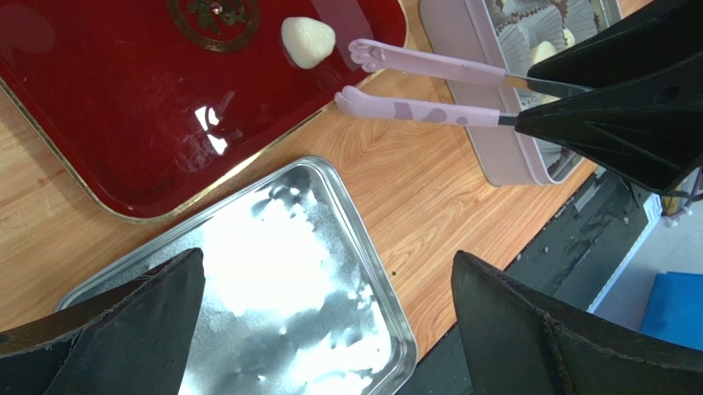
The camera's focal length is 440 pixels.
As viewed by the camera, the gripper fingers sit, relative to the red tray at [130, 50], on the right.
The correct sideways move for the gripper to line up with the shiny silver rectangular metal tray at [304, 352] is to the left.
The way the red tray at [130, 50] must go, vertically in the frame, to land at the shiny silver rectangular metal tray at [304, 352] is down.
